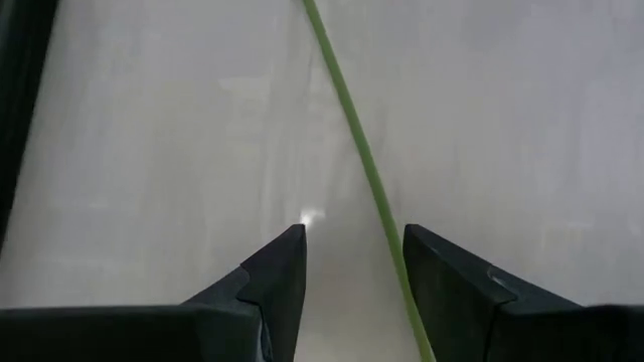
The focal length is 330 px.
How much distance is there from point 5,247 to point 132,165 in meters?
0.066

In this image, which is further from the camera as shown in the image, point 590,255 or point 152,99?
point 152,99

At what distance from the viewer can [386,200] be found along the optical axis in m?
0.138

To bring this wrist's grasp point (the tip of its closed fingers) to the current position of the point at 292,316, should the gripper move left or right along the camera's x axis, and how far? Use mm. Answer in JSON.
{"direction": "left", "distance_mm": 18}

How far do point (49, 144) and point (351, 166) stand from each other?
139 mm

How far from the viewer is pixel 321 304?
0.134 meters

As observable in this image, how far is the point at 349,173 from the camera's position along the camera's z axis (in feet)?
0.460

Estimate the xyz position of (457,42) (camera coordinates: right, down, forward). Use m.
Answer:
(0.059, -0.063, 0.144)

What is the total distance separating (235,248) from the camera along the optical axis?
0.139m

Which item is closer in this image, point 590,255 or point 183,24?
point 590,255

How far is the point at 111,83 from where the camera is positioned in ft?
0.499

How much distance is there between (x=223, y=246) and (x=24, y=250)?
0.296ft

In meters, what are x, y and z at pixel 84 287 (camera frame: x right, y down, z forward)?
(-0.105, 0.045, 0.140)

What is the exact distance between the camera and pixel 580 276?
128mm

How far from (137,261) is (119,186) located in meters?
0.035

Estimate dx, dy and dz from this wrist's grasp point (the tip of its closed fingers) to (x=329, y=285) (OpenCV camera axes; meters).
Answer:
(-0.008, 0.023, 0.025)

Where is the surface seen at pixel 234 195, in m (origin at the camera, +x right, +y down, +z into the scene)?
(-0.039, 0.005, 0.142)

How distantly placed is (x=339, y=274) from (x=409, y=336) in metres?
0.037

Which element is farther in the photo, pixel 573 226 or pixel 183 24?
pixel 183 24

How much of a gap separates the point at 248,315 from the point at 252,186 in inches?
3.69

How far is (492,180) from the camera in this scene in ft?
0.445

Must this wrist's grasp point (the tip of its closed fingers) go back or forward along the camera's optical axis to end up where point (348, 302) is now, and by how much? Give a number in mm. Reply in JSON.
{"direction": "forward", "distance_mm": 24}

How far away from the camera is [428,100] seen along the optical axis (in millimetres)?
142

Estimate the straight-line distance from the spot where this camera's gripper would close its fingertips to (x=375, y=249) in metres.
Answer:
0.029

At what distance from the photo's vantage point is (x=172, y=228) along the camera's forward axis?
0.142 metres
